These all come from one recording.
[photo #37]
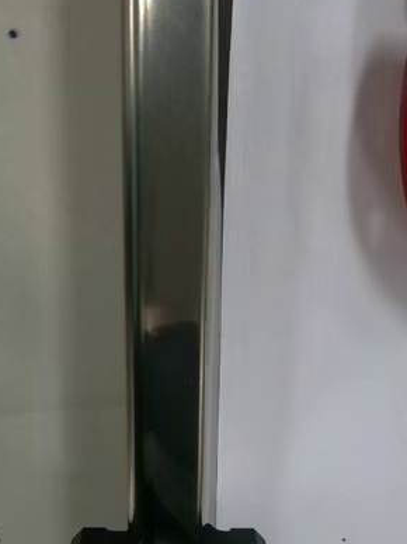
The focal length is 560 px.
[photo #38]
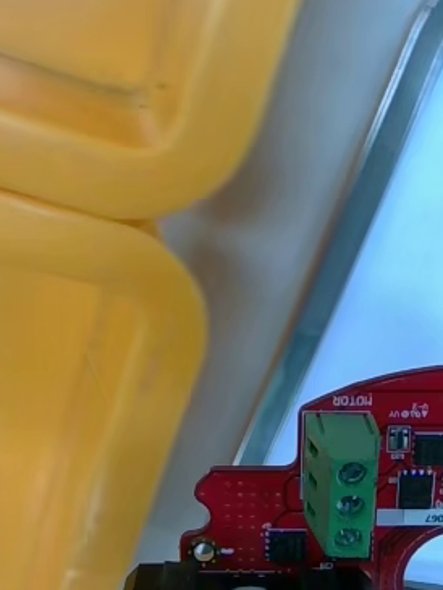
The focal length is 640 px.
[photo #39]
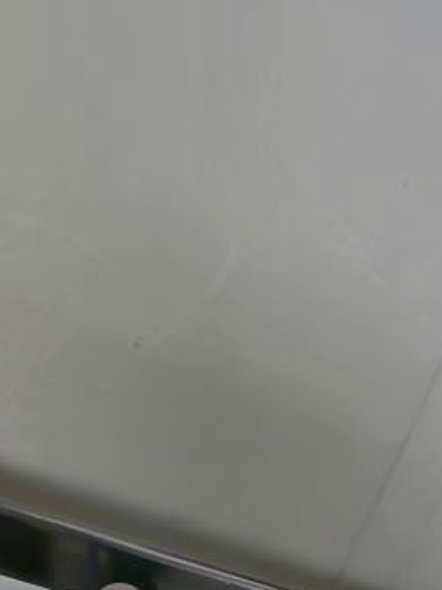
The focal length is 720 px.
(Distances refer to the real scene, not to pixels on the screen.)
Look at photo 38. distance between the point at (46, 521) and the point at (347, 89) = 0.18 meters
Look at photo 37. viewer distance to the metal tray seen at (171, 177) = 0.08 meters
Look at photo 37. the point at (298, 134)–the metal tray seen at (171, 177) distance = 0.05 meters
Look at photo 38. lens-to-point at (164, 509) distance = 0.25 meters
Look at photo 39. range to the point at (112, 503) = 0.15 meters
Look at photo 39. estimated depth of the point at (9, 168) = 0.13 meters
